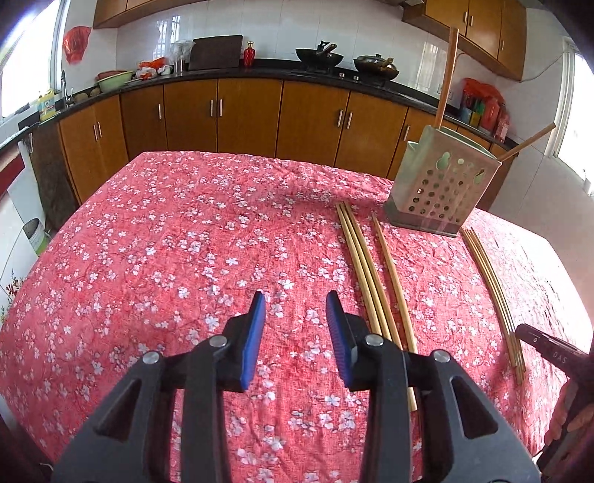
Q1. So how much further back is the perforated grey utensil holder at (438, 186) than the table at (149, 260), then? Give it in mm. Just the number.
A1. 50

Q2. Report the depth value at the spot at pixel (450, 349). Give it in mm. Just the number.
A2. 164

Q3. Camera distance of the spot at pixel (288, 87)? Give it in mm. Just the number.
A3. 1073

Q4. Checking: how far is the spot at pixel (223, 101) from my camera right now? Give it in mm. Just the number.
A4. 1119

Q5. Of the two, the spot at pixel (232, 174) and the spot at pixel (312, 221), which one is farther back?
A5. spot at pixel (232, 174)

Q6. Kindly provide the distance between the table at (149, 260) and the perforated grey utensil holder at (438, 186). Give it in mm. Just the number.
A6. 347

